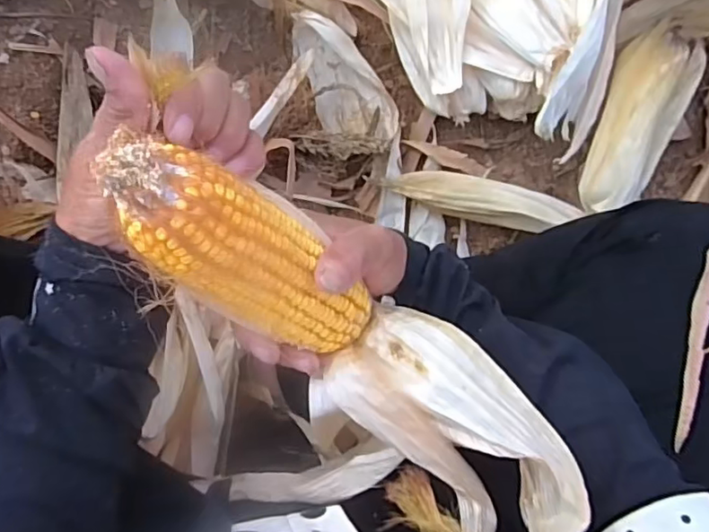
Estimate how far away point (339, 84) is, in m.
0.579
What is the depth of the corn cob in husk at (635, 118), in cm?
53.7
